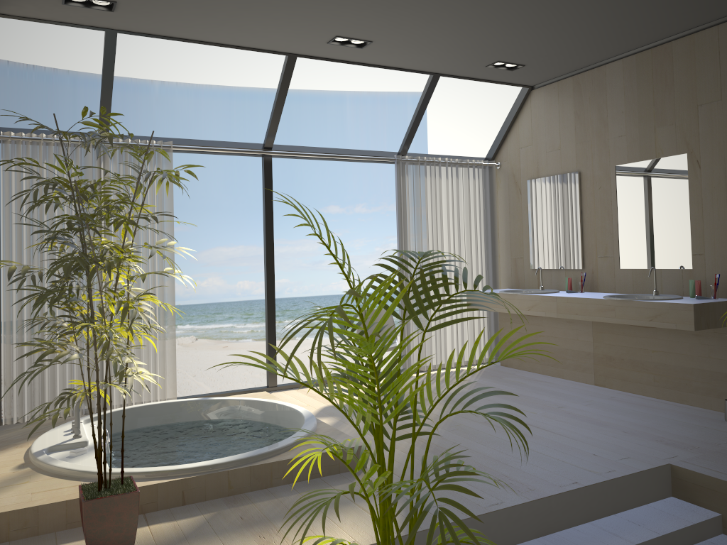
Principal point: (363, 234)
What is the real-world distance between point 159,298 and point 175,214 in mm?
10658

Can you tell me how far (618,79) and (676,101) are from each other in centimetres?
60

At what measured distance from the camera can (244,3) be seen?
395cm

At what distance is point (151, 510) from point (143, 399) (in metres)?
2.07

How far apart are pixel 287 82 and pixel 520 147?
8.21 feet

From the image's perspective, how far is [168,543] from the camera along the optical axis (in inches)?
100.0

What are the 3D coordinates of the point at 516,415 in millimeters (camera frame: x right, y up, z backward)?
(1071, -1266, -4401)

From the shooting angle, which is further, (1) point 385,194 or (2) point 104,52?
(1) point 385,194

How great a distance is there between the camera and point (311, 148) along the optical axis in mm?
5728

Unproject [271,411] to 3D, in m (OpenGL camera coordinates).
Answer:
(-0.63, -1.21, -4.31)

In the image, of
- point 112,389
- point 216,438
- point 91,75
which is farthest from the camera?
point 91,75

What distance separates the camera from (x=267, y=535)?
2593mm

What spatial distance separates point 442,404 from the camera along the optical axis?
4.78m

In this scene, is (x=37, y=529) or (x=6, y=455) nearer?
(x=37, y=529)

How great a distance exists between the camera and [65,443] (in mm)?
3466

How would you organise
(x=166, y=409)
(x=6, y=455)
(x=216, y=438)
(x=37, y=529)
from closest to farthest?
(x=37, y=529), (x=6, y=455), (x=216, y=438), (x=166, y=409)

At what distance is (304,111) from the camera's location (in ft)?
53.4

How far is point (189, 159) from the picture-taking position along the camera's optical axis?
15.3 metres

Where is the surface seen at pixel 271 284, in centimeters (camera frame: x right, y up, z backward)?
(-80, -43, -548)

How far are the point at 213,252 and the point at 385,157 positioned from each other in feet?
34.0

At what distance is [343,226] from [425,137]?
328 cm

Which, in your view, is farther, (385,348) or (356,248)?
(356,248)

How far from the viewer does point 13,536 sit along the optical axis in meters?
2.61
